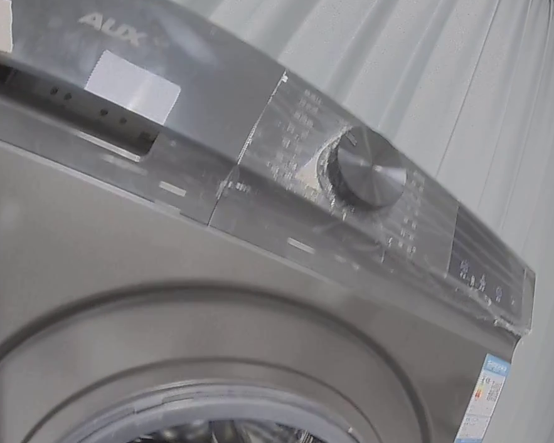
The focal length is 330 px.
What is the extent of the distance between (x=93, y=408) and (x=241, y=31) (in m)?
0.839

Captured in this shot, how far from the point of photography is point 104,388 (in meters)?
0.184

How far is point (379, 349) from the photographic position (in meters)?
0.236

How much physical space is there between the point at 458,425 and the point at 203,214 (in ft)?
1.048

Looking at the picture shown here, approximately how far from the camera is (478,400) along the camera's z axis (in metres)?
0.271

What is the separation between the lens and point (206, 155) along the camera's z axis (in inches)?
7.75

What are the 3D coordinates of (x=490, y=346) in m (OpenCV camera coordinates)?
(0.225, 0.126, 0.278)

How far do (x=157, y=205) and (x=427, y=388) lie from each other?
0.263 meters

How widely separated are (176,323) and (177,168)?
0.092 meters

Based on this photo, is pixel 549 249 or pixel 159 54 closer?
pixel 159 54

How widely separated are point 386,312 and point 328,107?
6.26 inches

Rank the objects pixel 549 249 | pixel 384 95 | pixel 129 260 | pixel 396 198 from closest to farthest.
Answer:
pixel 129 260, pixel 396 198, pixel 384 95, pixel 549 249

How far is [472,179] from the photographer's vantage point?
1007 mm

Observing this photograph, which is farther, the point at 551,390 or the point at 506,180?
the point at 551,390

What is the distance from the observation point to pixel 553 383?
4.147ft

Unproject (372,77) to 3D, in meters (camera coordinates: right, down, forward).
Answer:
(0.243, -0.420, 0.905)

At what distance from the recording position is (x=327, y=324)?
230 mm

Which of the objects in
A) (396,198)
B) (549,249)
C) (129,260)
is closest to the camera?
(129,260)

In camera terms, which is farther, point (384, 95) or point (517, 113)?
point (517, 113)

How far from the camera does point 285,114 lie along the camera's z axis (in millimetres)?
220

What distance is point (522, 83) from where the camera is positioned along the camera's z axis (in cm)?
117.8

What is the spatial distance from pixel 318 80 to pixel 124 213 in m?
0.781

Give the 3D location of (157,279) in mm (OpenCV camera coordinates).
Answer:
(-70, 30, 190)
